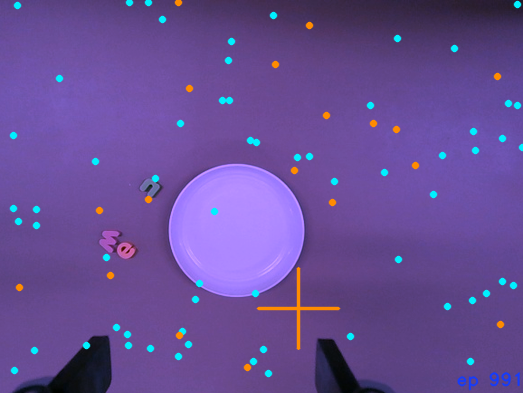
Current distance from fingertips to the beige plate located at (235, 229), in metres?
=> 0.370 metres
